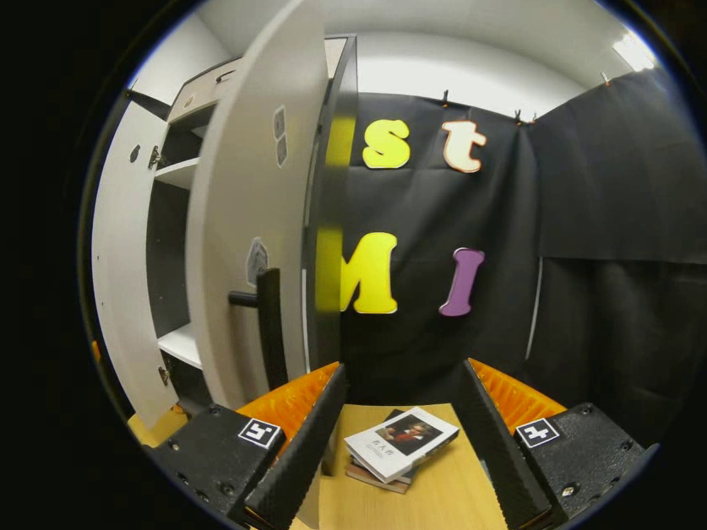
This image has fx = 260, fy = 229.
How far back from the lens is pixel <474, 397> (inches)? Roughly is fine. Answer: Roughly 4 in from the viewpoint.
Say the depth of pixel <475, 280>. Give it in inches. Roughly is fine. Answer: Around 35 in.
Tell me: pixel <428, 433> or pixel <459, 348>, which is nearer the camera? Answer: It looks like pixel <428, 433> is nearer.
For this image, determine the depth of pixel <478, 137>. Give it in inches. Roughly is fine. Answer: About 33 in from the camera.
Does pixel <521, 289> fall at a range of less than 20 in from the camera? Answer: no
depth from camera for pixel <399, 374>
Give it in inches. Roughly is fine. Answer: 37 in or so.
